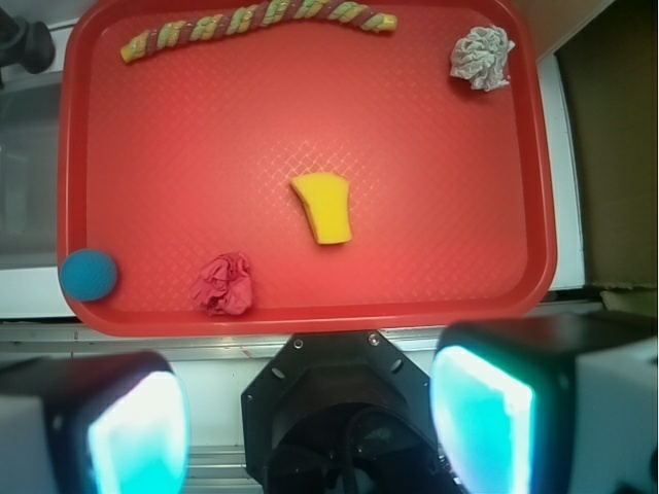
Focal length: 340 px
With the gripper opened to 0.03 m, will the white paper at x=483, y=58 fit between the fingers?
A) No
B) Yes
A
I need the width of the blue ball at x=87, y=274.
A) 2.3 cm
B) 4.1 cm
B
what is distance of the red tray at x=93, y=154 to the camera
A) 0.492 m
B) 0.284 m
B
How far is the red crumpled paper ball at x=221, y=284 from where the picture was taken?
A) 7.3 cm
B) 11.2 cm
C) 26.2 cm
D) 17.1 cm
C
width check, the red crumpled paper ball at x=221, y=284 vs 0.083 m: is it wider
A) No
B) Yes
A
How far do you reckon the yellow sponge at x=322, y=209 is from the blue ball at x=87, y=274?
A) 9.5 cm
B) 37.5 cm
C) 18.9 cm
C
